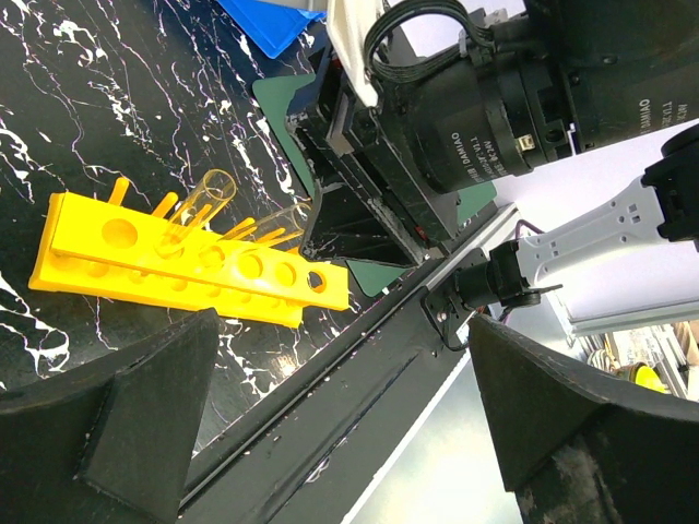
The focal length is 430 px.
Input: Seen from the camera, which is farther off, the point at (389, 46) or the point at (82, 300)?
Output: The point at (82, 300)
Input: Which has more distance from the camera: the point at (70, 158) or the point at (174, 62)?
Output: The point at (174, 62)
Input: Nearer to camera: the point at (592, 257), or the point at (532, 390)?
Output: The point at (532, 390)
